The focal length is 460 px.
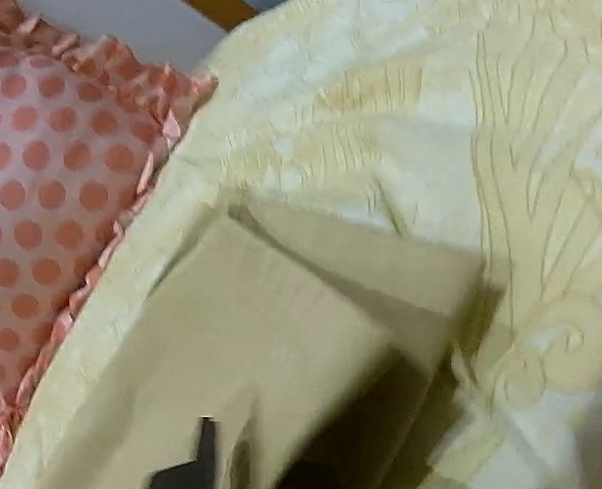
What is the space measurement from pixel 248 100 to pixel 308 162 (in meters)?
0.132

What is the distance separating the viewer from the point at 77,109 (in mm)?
411

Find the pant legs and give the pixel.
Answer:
(280, 323)

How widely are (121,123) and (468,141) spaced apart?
1.252 feet

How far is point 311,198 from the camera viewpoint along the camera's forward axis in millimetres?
197

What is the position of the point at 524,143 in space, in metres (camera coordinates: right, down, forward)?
(0.069, -0.033, 0.127)

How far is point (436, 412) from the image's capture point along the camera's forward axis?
105 millimetres

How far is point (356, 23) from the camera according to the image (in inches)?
10.30

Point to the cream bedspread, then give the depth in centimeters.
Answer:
[577,145], 11.2 centimeters

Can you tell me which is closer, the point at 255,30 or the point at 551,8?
the point at 551,8

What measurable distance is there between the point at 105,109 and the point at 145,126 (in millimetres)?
46

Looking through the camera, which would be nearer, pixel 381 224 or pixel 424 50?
pixel 381 224

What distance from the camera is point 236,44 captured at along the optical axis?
450 mm

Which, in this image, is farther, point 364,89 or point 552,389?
point 364,89

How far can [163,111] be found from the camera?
0.458 meters

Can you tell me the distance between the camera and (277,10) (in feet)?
1.328

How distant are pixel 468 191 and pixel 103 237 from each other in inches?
14.94

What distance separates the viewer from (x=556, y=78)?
12.9cm

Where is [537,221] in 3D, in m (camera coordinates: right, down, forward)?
(0.064, -0.008, 0.112)
